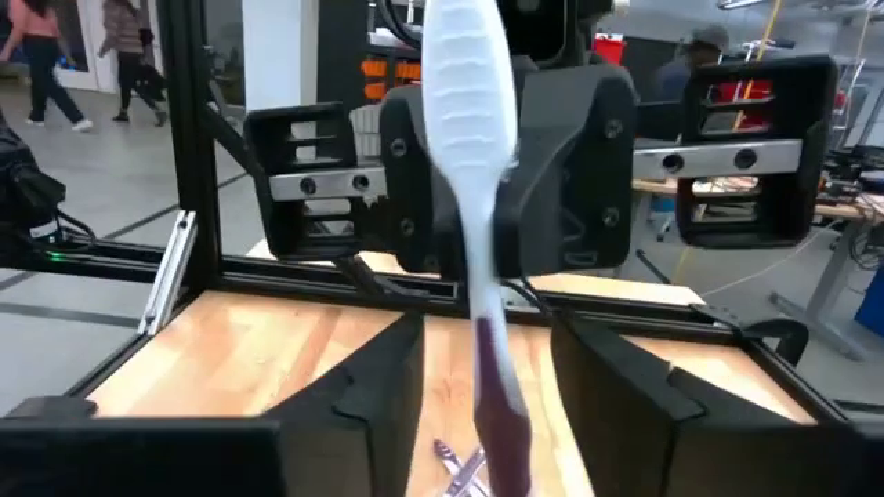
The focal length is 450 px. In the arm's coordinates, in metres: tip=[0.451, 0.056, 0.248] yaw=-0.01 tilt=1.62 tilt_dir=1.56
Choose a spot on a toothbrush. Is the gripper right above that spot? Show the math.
Toothbrush: at (467, 90)
Where the gripper would land: (487, 325)
Error right in the image ≈ -0.010 m
Error up in the image ≈ 0.006 m
Image right, in the arm's axes = (cos(yaw), sin(yaw)) = (cos(-0.01), sin(-0.01)) = (1.000, -0.010)
Image up, in the arm's axes = (-sin(yaw), cos(yaw)) = (0.010, 1.000)
Move = error right × image right + error up × image up = -0.010 × (1.000, -0.010) + 0.006 × (0.010, 1.000) = (-0.010, 0.006) m
Target = tip + move = (0.451, 0.056) + (-0.010, 0.006) = (0.441, 0.062) m
Distance to move = √((-0.010)² + 0.006²) = 0.012 m
Lined up (within 0.02 m)? 0.012 < 0.02, so yes
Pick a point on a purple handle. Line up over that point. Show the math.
Purple handle: at (502, 423)
Where the gripper would land: (487, 325)
Error right in the image ≈ 0.003 m
Error up in the image ≈ -0.022 m
Image right, in the arm's axes = (cos(yaw), sin(yaw)) = (cos(-0.01), sin(-0.01)) = (1.000, -0.010)
Image up, in the arm's axes = (-sin(yaw), cos(yaw)) = (0.010, 1.000)
Move = error right × image right + error up × image up = 0.003 × (1.000, -0.010) + (-0.022) × (0.010, 1.000) = (0.003, -0.022) m
Target = tip + move = (0.451, 0.056) + (0.003, -0.022) = (0.454, 0.034) m
Distance to move = √(0.003² + (-0.022)²) = 0.022 m
Lined up before moving (within 0.02 m)? 0.022 ≥ 0.02, so no
